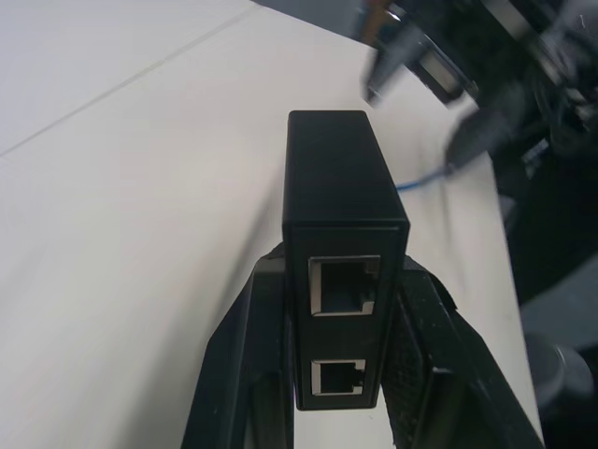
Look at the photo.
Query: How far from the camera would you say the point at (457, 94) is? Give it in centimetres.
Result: 18 centimetres, roughly.
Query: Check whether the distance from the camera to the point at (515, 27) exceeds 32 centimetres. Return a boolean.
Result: False
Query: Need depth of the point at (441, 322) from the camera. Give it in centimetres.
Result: Somewhere near 6 centimetres.
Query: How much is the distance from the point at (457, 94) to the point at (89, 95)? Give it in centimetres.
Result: It's about 30 centimetres.
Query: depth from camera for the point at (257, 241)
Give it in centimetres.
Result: The camera is 25 centimetres from the point at (257, 241).
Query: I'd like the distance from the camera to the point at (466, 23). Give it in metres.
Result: Maybe 0.17 metres.
